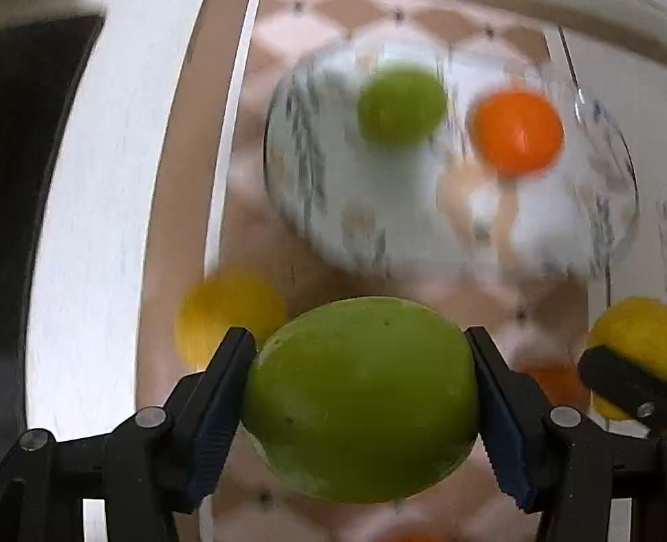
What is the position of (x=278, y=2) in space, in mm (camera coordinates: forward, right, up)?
(292, -48, 217)

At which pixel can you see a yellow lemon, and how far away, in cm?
[227, 313], 19.8 cm

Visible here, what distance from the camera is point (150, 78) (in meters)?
0.274

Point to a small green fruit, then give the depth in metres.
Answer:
[400, 105], 0.227 metres

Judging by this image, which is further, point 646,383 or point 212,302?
point 212,302

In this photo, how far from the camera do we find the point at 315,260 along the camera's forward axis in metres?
0.263

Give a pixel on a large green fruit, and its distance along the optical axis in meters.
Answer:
[362,398], 0.084 meters

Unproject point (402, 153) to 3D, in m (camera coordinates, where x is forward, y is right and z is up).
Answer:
(0.270, 0.046, 0.078)

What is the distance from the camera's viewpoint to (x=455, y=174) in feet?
0.888

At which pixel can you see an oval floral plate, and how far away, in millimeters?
(324, 196), 259 millimeters

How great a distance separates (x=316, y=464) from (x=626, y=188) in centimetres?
30.5

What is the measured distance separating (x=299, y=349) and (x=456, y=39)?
0.312 meters

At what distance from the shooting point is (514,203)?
0.271 meters

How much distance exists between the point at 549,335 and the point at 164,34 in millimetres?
374

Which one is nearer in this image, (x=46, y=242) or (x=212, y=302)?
(x=212, y=302)

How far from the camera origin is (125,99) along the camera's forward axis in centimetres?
27.0

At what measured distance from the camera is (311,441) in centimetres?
8.4

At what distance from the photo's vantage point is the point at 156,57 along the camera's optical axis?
10.90 inches

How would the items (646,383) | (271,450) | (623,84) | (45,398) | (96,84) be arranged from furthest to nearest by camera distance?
(623,84), (96,84), (45,398), (646,383), (271,450)

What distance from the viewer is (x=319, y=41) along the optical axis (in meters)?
0.288

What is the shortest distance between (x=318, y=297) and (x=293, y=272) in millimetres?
22
